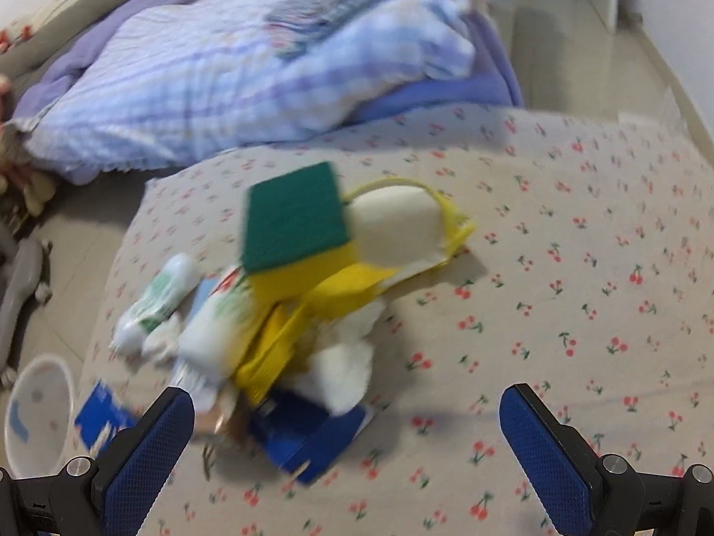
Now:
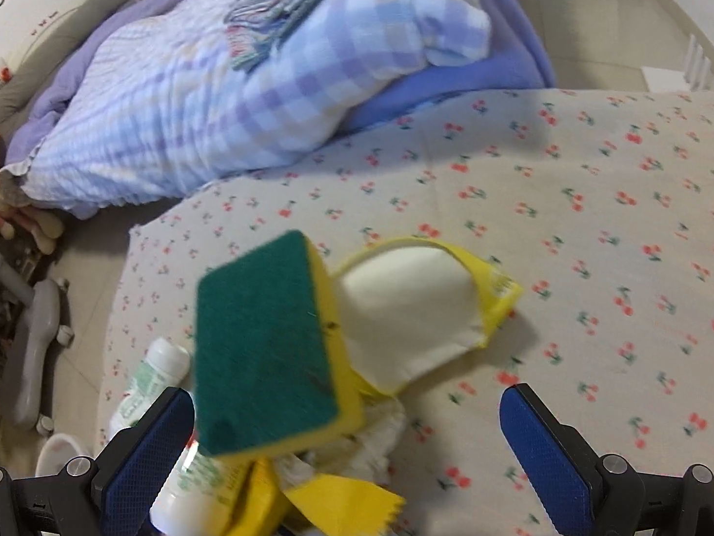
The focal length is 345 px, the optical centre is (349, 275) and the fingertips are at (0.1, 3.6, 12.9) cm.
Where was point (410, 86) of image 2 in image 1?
[409, 92]
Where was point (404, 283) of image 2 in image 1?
[396, 206]
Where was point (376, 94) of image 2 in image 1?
[382, 94]
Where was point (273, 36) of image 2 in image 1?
[310, 37]
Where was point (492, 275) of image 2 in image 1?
[456, 211]
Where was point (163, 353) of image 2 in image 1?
[181, 264]
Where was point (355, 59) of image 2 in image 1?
[372, 63]
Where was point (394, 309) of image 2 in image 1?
[387, 224]
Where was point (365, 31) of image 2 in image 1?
[383, 45]
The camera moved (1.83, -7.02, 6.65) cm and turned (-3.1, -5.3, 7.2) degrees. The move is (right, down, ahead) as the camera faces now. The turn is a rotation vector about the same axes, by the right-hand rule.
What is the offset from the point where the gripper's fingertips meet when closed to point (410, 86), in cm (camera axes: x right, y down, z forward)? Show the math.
In image 1: (409, 92)
Lens distortion: too large to triangulate
Estimated depth ≈ 24.8 cm
Right of the camera ≈ 5.0 cm
Down from the camera ≈ -15.4 cm
Offset = (right, down, depth) − fingertips = (5.0, -15.4, 24.8) − (0.1, 3.6, 12.9) = (4.9, -19.0, 11.9) cm
Between the fingers? no
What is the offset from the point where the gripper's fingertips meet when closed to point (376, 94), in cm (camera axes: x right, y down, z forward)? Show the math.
In image 1: (382, 94)
Lens distortion: too large to triangulate
Estimated depth ≈ 25.7 cm
Right of the camera ≈ 2.2 cm
Down from the camera ≈ -14.9 cm
Offset = (right, down, depth) − fingertips = (2.2, -14.9, 25.7) − (0.1, 3.6, 12.9) = (2.1, -18.5, 12.8) cm
Between the fingers? no
